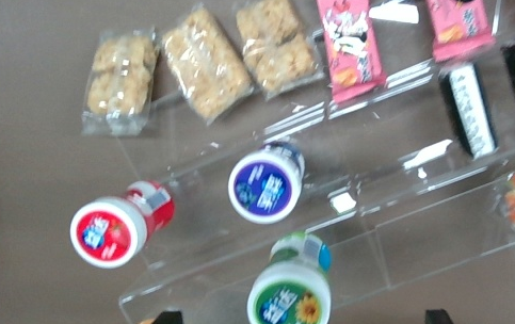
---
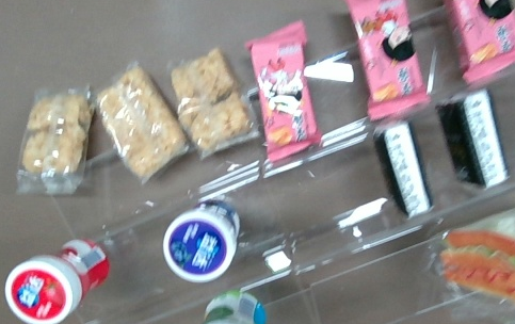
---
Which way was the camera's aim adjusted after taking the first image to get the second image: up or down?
up
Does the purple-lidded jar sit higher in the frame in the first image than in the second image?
yes
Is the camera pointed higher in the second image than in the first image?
yes
